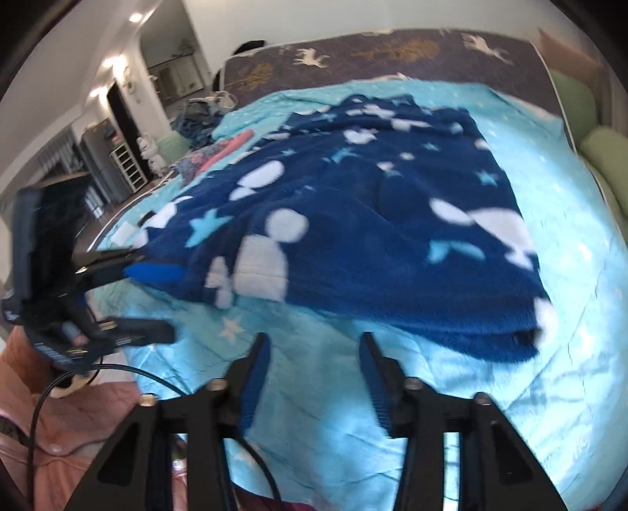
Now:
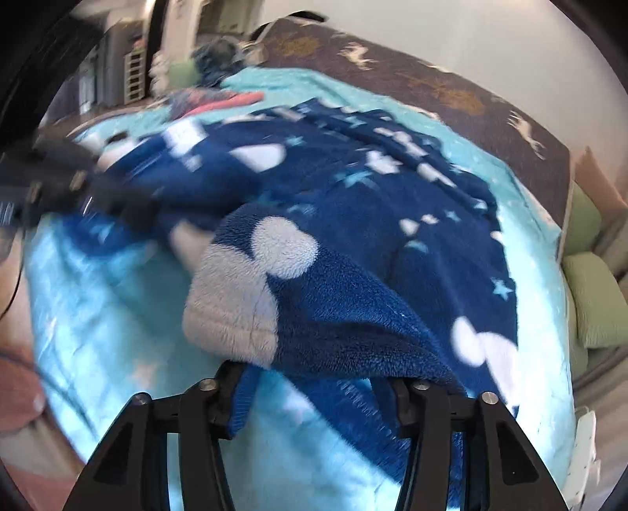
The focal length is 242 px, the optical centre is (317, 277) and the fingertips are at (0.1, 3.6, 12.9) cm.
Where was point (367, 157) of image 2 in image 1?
[346, 137]
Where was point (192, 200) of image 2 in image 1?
[225, 224]
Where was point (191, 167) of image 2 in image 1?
[217, 205]
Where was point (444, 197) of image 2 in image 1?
[423, 137]
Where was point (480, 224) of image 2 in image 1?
[462, 143]
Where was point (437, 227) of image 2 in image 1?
[417, 160]
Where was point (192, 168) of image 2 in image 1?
[218, 205]
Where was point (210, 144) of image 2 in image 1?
[225, 183]
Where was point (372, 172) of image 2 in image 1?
[354, 146]
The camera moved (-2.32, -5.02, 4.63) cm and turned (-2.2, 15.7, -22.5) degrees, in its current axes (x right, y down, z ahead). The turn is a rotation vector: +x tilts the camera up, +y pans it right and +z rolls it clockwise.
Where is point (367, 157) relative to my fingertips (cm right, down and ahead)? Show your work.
In image 1: (346, 137)
Lens distortion: too large to triangulate
Depth by eye ≈ 23.9 cm
Right of the camera ≈ 5.5 cm
Down from the camera ≈ -13.2 cm
Offset = (right, down, depth) - fingertips = (5.5, -13.2, 23.9) - (0.1, 3.6, 12.9) = (5.4, -16.8, 11.0) cm
If I closed now, would that point be between the fingertips? no
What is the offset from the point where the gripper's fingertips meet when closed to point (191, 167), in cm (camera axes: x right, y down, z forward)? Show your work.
In image 1: (217, 205)
Lens distortion: too large to triangulate
Depth by eye ≈ 13.7 cm
Right of the camera ≈ -8.6 cm
Down from the camera ≈ -7.5 cm
Offset = (right, down, depth) - fingertips = (-8.6, -7.5, 13.7) - (0.1, 3.6, 12.9) = (-8.7, -11.1, 0.8) cm
If I closed now, would that point be between the fingertips? no
